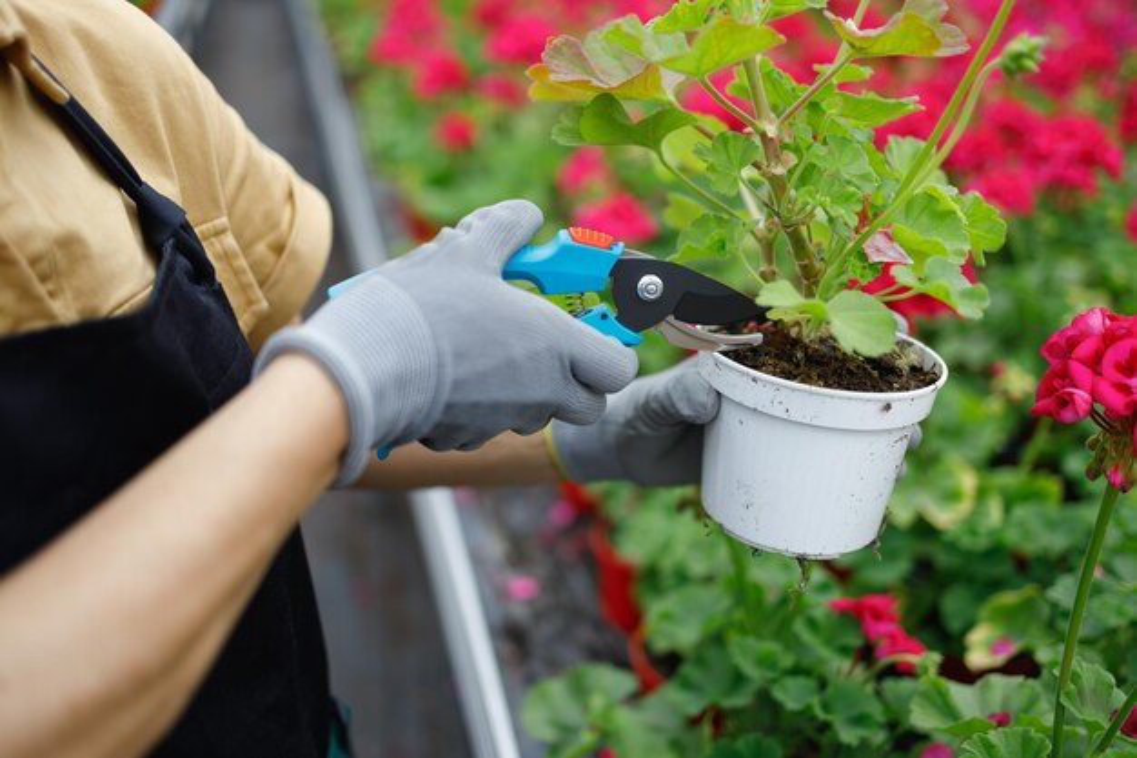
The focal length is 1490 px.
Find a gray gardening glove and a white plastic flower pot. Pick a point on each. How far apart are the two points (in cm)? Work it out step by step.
Gray gardening glove: at (456, 346), depth ≈ 69.8 cm
White plastic flower pot: at (805, 457), depth ≈ 76.1 cm
Difference across the image ≈ 18.1 cm
Depth difference = 76.1 − 69.8 = 6.3 cm
Total distance = √(difference across the image² + depth difference²) = √(18.1² + 6.3²) = 19.2 cm
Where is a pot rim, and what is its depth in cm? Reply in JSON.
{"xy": [847, 391], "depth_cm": 73.8}
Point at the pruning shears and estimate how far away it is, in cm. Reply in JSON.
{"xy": [636, 291], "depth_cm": 76.5}
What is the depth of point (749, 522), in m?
0.789
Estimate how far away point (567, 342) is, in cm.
73.5
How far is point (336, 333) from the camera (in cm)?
65.1
